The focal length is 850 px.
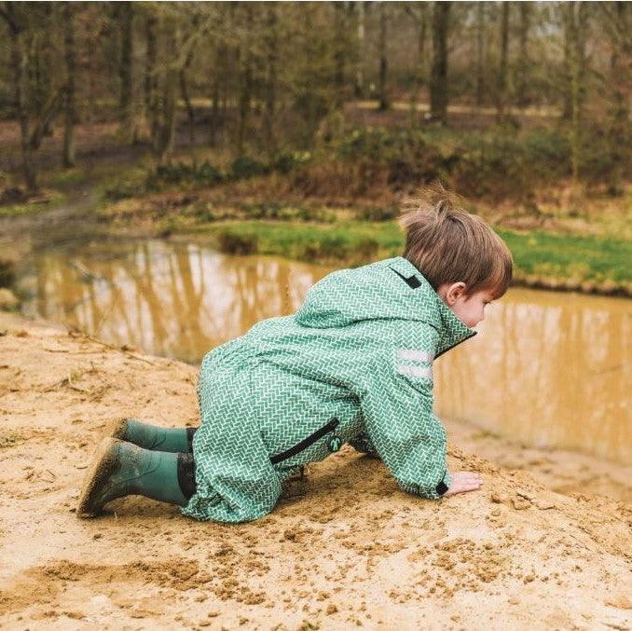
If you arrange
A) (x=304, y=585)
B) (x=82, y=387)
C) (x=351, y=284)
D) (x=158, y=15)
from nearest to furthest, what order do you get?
(x=304, y=585), (x=351, y=284), (x=82, y=387), (x=158, y=15)

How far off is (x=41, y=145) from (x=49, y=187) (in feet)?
22.4

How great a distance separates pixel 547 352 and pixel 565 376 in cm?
68

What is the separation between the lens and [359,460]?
3.79 meters

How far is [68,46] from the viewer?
1977cm

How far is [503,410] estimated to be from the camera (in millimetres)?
6445

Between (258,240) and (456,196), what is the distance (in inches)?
370

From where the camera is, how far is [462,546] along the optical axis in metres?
2.90

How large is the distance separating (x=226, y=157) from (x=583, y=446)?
49.6ft

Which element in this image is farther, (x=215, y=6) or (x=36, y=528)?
(x=215, y=6)

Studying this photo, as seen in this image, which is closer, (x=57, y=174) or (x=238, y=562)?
(x=238, y=562)

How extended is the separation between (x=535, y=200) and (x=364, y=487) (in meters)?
12.4

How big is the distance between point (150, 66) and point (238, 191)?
191 inches

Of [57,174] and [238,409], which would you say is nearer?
[238,409]

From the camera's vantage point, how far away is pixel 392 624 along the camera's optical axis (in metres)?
2.46

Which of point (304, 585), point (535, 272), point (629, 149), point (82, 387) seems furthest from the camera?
point (629, 149)

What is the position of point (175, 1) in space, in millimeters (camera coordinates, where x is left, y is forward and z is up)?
(3014, 18203, 6750)

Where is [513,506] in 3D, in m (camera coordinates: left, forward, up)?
(-0.77, 3.33, -0.75)

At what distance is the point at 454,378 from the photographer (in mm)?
7109

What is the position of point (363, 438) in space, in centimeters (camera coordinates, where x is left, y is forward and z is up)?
(-21, 373, -54)

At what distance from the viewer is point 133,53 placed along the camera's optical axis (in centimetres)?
2800

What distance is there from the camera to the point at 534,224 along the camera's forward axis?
1358 cm

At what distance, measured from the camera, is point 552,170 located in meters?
16.0
